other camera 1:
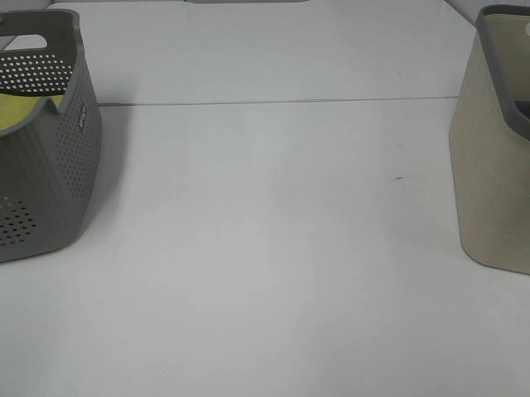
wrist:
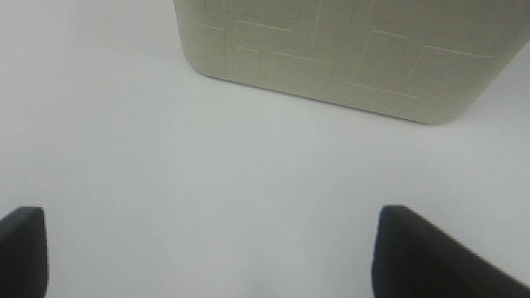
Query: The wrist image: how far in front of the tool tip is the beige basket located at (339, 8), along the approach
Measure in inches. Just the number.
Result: 6.3
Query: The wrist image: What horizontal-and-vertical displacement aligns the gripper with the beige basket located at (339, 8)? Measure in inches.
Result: right: 2.6, up: 0.9
